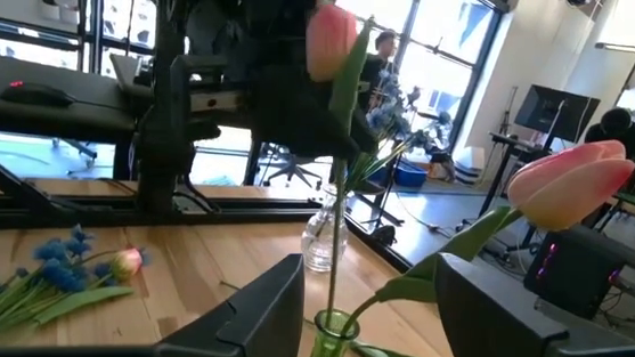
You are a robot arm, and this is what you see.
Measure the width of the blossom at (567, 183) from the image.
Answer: Approx. 2.7 centimetres.
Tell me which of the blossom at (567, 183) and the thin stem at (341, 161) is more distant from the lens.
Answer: The thin stem.
